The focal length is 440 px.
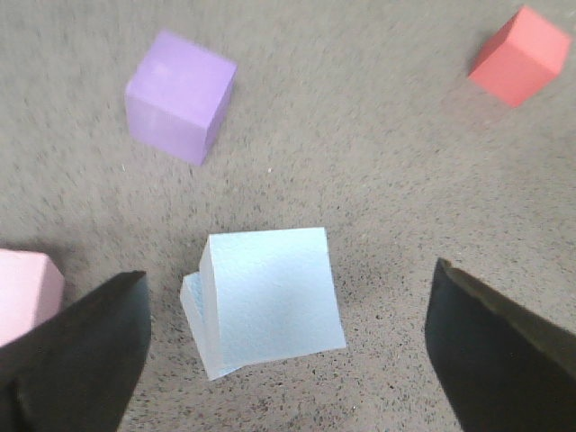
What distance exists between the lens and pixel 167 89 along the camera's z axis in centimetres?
30.5

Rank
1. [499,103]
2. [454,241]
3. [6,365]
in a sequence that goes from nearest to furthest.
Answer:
1. [6,365]
2. [454,241]
3. [499,103]

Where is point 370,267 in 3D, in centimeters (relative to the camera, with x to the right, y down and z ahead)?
(6.7, 5.9, 36.2)

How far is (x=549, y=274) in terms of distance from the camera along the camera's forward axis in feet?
1.343

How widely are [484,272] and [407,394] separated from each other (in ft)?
0.431

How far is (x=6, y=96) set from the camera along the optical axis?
335 millimetres

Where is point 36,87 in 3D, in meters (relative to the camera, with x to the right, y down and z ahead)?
(-0.195, -0.084, 0.345)

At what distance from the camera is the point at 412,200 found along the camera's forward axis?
400 millimetres

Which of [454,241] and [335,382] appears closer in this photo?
[335,382]

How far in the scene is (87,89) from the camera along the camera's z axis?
13.99 inches

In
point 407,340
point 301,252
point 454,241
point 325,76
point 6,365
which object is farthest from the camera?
point 325,76

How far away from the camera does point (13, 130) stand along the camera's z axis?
32.7 centimetres

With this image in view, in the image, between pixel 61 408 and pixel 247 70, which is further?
pixel 247 70

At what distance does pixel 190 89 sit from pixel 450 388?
261 mm

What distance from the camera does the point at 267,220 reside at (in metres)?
0.355

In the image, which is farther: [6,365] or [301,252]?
[301,252]

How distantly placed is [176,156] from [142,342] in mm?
264

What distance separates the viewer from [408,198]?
0.400 m

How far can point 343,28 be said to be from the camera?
0.461 metres

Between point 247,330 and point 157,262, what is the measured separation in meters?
0.143

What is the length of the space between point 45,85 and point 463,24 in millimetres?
439

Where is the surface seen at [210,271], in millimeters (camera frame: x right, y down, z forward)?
(-38, 36, 211)
